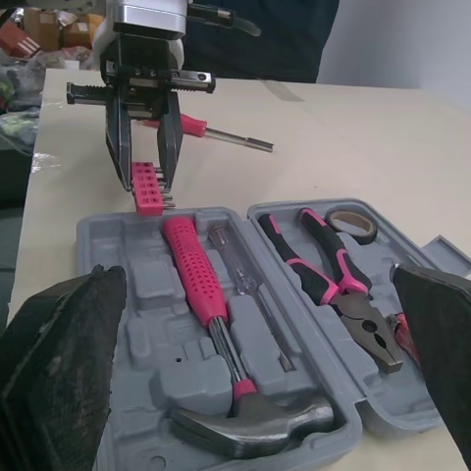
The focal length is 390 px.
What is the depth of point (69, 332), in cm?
6.4
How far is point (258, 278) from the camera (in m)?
0.26
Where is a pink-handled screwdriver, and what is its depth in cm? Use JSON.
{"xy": [193, 127], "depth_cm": 47.0}
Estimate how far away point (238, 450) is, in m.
0.16
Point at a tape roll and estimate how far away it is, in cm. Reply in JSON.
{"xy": [350, 223], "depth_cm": 34.2}
